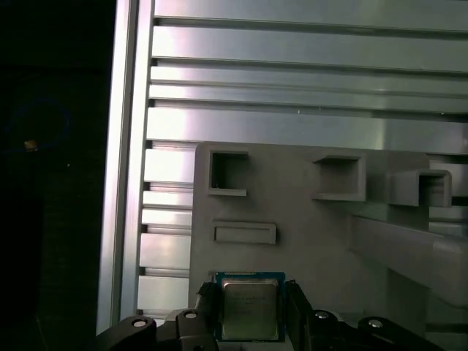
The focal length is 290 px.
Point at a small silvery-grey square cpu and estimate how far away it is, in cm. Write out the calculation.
Position in the image: (251, 299)
Edges: (223, 309), (277, 309)
Size in the image = 277 - 223 = 54 px
Real size ≈ 2.7 cm
Distance = focal length · real size / size in the image = 290 · 2.7 / 54 = 14.5 cm
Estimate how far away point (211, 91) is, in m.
0.276
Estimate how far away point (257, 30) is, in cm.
27.8
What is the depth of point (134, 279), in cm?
27.1
